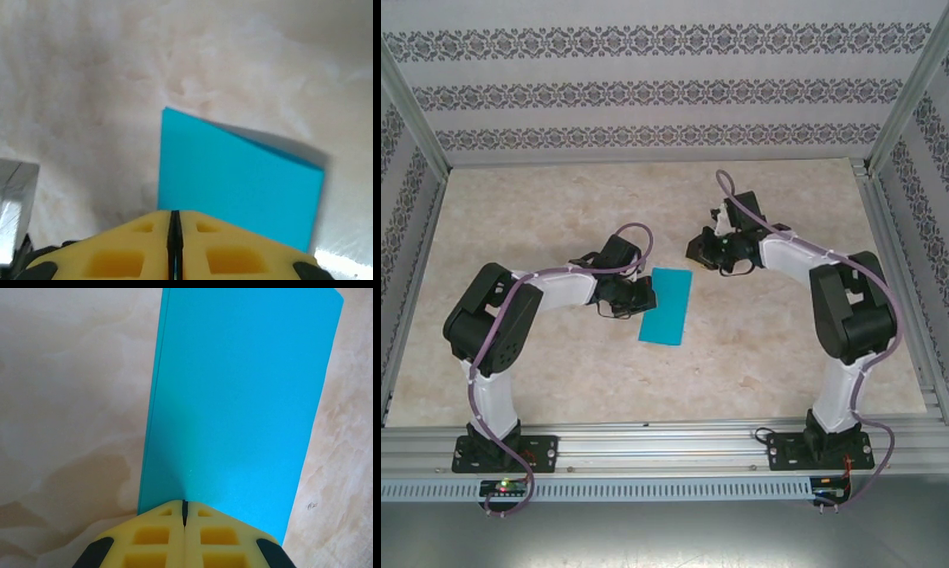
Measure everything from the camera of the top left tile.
**Question:** sideways offset the paper located at (243, 186) vs gripper
Round it. Say it as you would aloud.
**Answer:** Three centimetres to the right.

**Question:** The paper located at (243, 186) — how far ahead of the fingertips along the approach axis? Round it. Say it as you would aloud.
**Answer:** Six centimetres.

